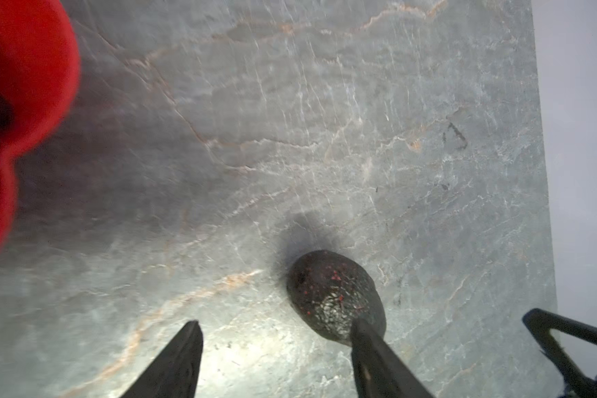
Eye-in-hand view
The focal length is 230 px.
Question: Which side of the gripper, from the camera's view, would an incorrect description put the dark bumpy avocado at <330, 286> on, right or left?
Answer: Left

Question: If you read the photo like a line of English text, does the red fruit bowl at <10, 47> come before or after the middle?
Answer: Before

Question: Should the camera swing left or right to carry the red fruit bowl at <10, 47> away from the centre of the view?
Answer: Right

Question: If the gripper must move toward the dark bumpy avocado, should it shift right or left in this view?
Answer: Right

